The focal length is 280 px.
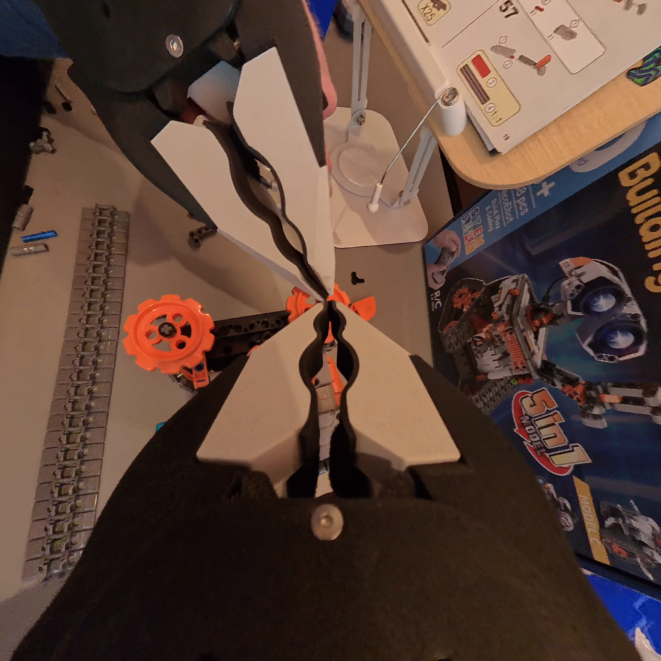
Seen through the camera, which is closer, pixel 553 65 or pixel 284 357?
pixel 284 357

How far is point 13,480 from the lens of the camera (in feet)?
0.67

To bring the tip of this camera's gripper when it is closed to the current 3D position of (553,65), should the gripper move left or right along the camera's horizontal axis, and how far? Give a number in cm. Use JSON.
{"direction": "right", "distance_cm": 14.3}

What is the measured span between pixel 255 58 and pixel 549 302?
245mm

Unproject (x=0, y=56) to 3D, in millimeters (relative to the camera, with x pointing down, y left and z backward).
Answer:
(-260, 314, -264)

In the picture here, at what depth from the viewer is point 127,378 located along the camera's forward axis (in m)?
0.24

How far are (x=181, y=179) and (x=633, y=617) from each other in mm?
419

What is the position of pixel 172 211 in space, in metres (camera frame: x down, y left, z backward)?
(-0.126, 0.168, -0.295)

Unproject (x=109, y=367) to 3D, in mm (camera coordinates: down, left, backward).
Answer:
(32, 191, -240)

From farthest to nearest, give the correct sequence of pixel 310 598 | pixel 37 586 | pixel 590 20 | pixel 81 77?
1. pixel 37 586
2. pixel 590 20
3. pixel 81 77
4. pixel 310 598

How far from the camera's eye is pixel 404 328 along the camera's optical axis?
34.0 cm

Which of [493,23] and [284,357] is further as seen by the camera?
[493,23]

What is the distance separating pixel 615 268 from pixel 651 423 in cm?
9.8

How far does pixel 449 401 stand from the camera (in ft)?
0.26

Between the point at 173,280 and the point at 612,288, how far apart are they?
35.7 centimetres

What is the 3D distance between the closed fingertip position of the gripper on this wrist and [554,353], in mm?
183

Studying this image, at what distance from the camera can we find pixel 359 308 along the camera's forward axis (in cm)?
31.5

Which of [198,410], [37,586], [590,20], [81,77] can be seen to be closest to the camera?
[198,410]

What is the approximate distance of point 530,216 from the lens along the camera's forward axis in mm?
242

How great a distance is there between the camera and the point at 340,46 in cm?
45.1

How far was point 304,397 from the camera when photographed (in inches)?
3.10

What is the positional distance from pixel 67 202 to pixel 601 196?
0.45 m

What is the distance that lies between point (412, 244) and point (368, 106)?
9.49 inches

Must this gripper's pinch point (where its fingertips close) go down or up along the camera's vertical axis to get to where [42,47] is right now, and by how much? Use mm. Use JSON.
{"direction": "up", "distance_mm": 186}

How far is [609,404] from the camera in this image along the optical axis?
0.18 meters

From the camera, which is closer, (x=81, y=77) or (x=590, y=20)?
(x=81, y=77)

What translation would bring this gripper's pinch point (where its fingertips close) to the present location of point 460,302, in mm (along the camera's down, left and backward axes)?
(-16, -142, -152)
